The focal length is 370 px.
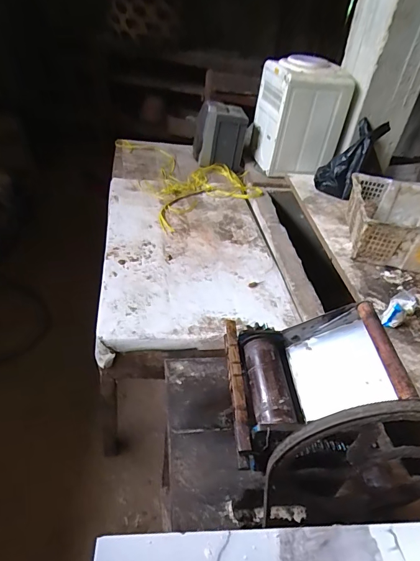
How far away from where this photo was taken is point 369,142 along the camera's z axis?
1.459 m

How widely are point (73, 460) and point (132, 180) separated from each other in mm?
1075

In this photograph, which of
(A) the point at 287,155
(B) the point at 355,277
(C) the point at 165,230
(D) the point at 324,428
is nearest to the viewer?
(D) the point at 324,428

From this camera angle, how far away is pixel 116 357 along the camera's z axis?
36.62 inches

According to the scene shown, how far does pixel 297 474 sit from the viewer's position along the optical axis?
48.1 centimetres

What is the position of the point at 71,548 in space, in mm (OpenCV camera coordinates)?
(-427, 822, 1145)

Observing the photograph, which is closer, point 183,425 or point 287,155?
point 183,425

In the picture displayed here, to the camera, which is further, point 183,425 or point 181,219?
point 181,219

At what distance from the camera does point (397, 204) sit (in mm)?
1390

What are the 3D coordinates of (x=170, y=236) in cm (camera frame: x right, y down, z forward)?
(-13.4, -15.1, 126.5)

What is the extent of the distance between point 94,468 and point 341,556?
109.7 cm

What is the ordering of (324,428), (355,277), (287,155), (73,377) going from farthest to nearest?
(287,155), (73,377), (355,277), (324,428)

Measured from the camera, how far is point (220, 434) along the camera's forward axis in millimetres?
723

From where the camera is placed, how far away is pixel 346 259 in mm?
1229

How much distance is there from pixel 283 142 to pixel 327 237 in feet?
1.729

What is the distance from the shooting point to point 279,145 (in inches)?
63.27

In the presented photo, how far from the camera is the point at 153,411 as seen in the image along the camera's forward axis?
145.9 cm

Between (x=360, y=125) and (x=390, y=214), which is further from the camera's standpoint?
(x=360, y=125)

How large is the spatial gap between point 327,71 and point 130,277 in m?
1.171

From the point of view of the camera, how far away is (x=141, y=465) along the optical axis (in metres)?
1.266

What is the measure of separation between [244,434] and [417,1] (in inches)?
63.60

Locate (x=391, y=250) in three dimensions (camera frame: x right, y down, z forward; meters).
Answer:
(0.570, -0.093, 1.169)

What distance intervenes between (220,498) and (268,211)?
1.064m
